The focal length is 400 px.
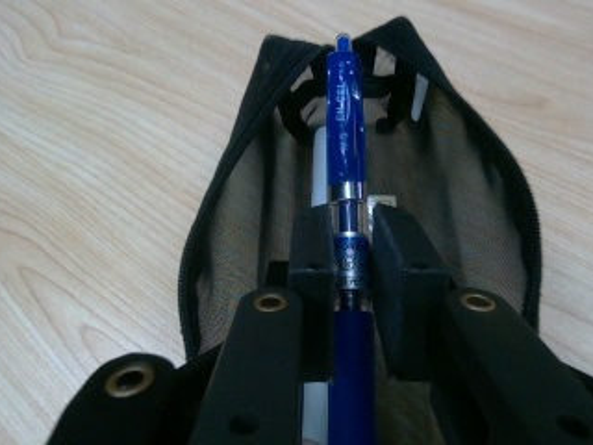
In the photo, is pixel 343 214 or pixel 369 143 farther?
pixel 369 143

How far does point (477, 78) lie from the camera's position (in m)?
0.216

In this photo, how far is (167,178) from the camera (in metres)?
0.214

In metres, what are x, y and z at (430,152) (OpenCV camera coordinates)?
(0.067, -0.035, 0.199)

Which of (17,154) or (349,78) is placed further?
(17,154)

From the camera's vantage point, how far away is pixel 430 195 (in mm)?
190

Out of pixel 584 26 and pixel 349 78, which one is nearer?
pixel 349 78

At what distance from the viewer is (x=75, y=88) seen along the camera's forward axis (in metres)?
0.253

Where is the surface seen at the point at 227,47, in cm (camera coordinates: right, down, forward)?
(-4.3, -10.9, 25.1)

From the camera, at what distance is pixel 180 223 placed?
0.201 metres

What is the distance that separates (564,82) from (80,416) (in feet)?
0.823

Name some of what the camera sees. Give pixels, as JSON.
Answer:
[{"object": "chrome band", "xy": [347, 191]}]

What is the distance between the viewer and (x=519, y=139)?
19.6 centimetres

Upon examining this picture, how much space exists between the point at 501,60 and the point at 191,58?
0.182 m

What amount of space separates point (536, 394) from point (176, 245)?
0.561ft

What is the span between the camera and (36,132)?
0.240 m

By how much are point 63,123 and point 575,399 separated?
27.0cm

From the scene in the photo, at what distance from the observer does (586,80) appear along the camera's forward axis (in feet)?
0.678
